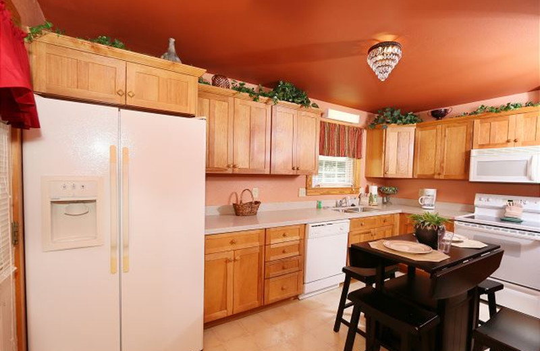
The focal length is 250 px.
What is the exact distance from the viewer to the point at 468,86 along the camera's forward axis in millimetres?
2975

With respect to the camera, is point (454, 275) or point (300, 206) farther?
point (300, 206)

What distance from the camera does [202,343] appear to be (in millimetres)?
1932

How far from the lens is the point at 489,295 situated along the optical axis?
1950 mm

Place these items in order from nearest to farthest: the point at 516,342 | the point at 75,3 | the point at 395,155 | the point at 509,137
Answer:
the point at 516,342 → the point at 75,3 → the point at 509,137 → the point at 395,155

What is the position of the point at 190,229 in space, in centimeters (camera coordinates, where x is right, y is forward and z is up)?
(-59, 183, -40)

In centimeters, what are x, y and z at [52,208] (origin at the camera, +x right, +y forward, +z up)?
(-129, 146, -20)

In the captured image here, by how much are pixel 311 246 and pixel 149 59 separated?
2.28 m

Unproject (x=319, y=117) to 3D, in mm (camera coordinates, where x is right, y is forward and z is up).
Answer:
(631, 3148, 735)

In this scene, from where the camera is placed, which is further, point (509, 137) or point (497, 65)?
point (509, 137)

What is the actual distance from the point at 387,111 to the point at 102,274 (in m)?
4.15

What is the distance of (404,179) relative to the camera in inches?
172

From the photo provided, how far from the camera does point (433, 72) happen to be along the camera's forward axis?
258 cm

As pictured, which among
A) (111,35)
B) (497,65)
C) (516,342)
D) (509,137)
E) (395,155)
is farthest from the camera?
(395,155)

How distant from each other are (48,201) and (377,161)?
4.03m

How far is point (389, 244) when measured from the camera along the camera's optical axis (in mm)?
1763

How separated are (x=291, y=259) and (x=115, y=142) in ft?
6.29

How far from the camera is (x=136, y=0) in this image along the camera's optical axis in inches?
61.7

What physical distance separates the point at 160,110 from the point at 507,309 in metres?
2.70

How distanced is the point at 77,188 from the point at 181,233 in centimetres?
69

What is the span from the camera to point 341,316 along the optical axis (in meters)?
2.21

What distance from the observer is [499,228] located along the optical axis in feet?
9.18
